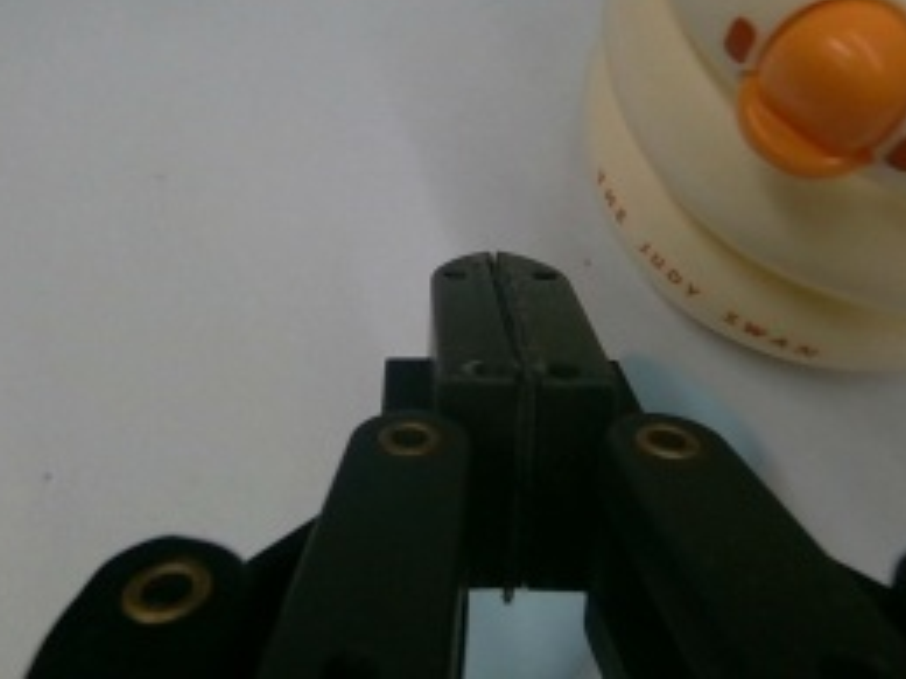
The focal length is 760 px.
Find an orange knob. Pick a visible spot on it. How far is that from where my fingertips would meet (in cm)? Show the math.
Where the fingertips would meet: pixel (475, 303), depth ≈ 11.2 cm
Orange knob: pixel (830, 89), depth ≈ 8.1 cm
Forward = object depth - fingertip depth = 8.1 - 11.2 = -3.1 cm
Right of the fingertips ≈ 3.6 cm
Down from the fingertips ≈ -2.5 cm
Distance = sqrt(forward^2 + right^2 + down^2) = sqrt((-3.1)^2 + 3.6^2 + (-2.5)^2) = 5.4 cm
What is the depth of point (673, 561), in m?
0.055
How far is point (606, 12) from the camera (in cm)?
13.0
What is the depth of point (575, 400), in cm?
7.3
